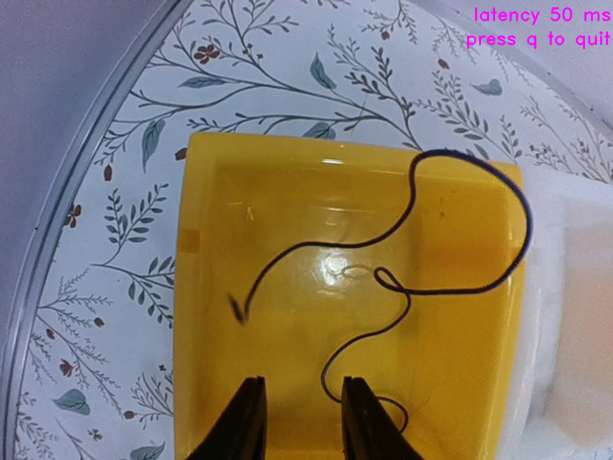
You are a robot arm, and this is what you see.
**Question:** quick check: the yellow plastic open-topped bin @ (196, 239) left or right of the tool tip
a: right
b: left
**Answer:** b: left

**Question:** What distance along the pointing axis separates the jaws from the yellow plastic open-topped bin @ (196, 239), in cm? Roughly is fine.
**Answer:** 2 centimetres

